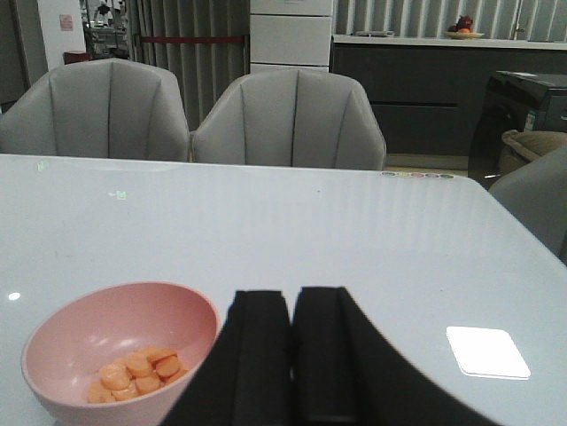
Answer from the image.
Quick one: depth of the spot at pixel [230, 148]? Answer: Around 1.123 m.
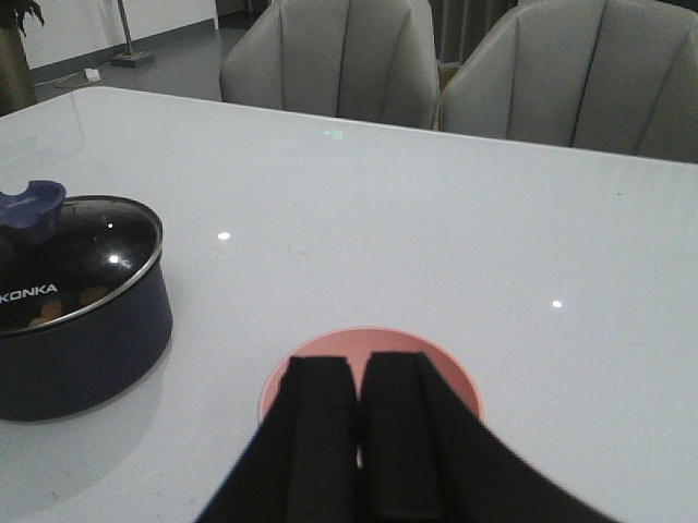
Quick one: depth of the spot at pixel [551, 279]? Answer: Around 0.525 m.
